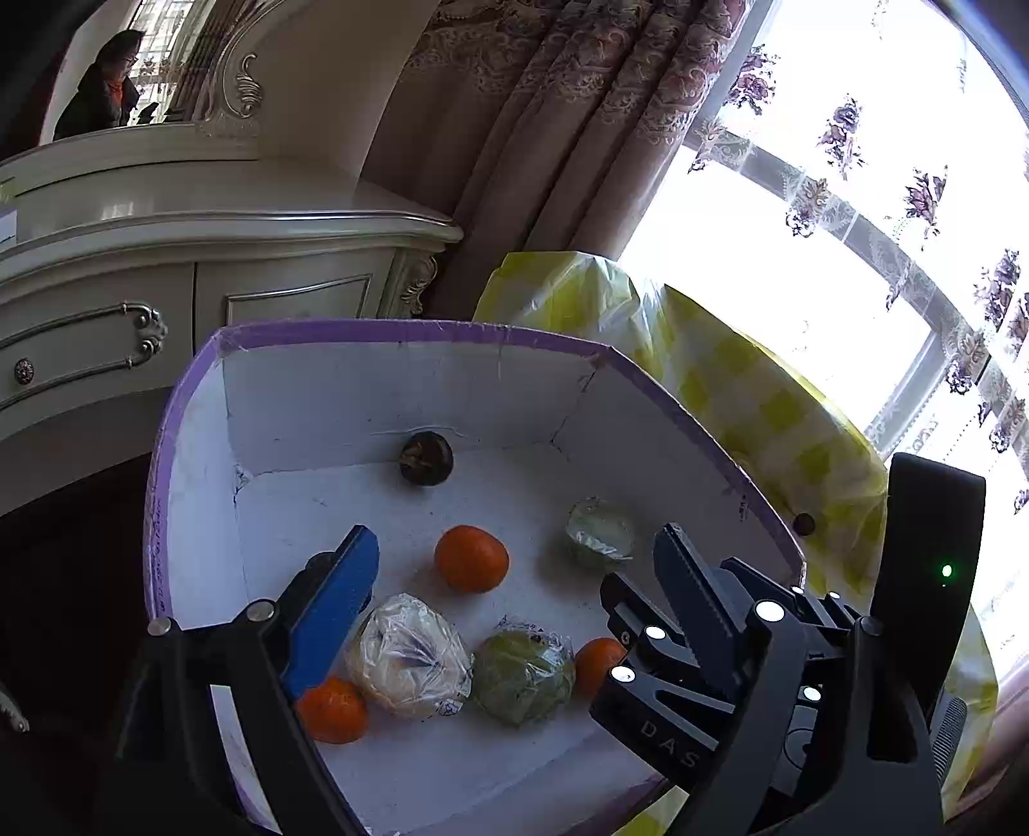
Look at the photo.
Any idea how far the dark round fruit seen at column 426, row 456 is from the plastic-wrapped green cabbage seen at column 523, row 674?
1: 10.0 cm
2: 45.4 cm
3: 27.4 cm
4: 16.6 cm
4: 16.6 cm
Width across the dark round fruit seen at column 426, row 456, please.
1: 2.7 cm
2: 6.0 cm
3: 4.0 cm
3: 4.0 cm
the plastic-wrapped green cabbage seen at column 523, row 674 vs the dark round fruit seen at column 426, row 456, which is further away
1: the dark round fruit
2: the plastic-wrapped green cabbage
1: the dark round fruit
